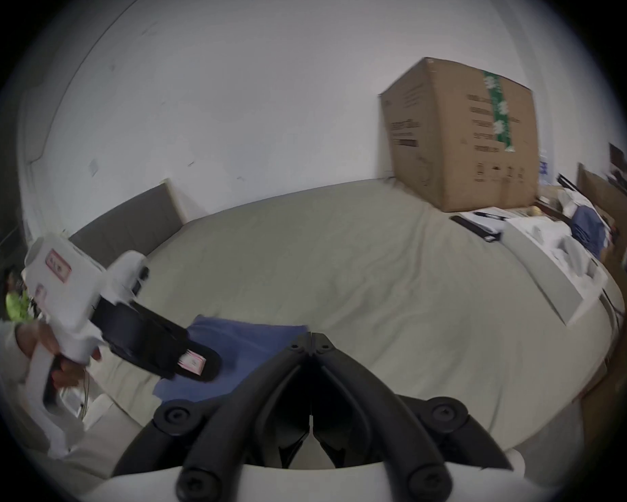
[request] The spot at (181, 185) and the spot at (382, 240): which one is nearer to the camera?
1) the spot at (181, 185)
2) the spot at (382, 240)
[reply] 2
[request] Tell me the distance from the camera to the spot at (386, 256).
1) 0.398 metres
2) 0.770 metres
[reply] 1
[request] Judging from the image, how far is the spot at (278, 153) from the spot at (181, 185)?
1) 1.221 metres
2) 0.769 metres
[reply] 2
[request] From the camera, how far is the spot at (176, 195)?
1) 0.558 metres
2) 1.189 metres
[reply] 2
